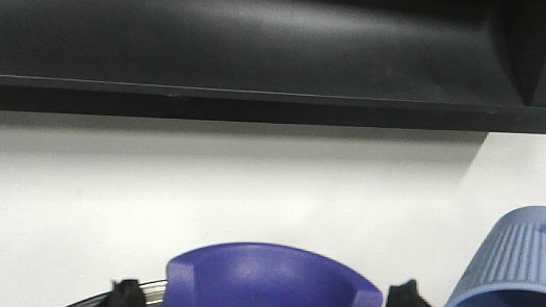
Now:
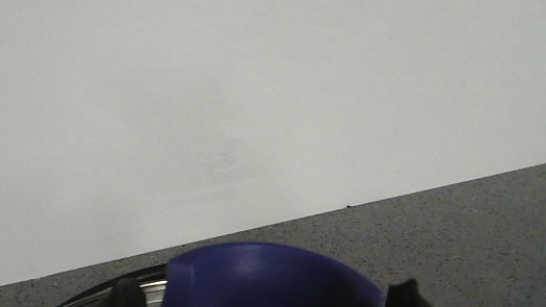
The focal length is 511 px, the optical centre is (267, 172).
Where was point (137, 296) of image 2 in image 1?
on the gripper
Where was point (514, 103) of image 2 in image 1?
out of view
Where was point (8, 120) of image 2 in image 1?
hidden
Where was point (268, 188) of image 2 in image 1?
out of view
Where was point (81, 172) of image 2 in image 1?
out of view
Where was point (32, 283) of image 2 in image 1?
out of view
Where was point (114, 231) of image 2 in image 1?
out of view
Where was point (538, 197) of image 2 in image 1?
out of view
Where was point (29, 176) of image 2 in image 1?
out of view
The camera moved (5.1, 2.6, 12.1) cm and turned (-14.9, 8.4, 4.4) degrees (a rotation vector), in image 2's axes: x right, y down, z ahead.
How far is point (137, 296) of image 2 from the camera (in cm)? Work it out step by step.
Match in image 1: it moves with the camera, so can't triangulate
Depth ≈ 10.4 cm
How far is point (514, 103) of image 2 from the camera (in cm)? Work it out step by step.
Match in image 1: out of view, so can't triangulate
Depth ≈ 55.0 cm
